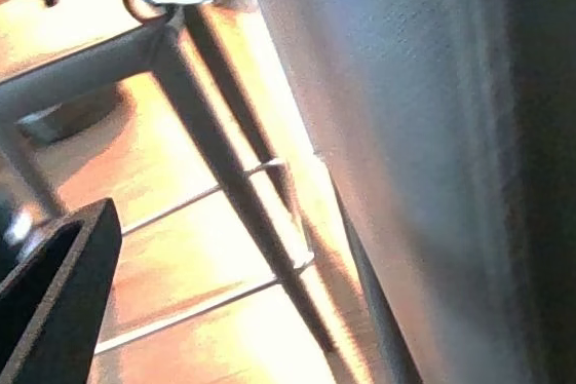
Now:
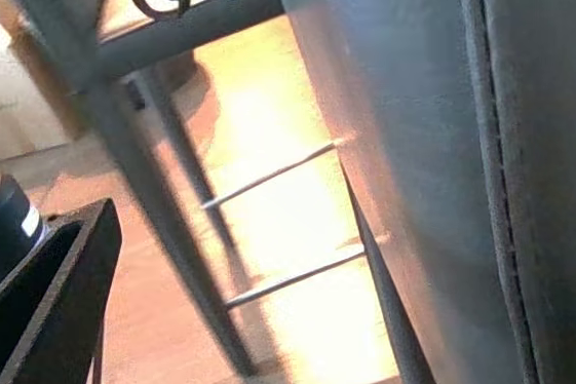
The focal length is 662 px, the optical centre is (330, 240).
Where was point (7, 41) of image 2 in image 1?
out of view
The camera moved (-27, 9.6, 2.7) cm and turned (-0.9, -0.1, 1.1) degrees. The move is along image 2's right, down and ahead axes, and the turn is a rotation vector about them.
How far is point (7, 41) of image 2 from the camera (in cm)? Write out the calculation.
Same point in image 1: out of view, so can't triangulate
Depth ≈ 171.9 cm
